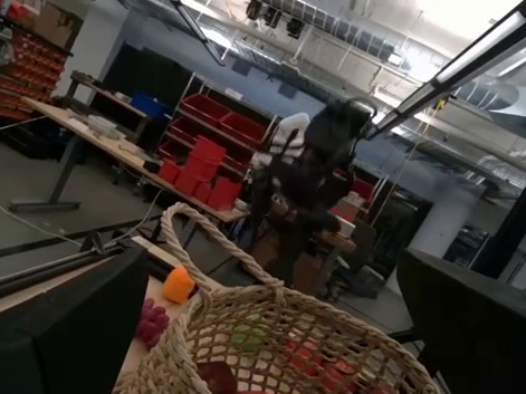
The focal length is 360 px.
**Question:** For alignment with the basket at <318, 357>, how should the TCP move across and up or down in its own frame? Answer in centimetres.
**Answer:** right 8.0 cm / down 27.8 cm

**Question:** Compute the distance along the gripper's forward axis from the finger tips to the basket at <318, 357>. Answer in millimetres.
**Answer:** about 263 mm

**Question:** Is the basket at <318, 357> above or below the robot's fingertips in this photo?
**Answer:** below

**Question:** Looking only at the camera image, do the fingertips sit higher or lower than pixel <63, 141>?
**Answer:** lower

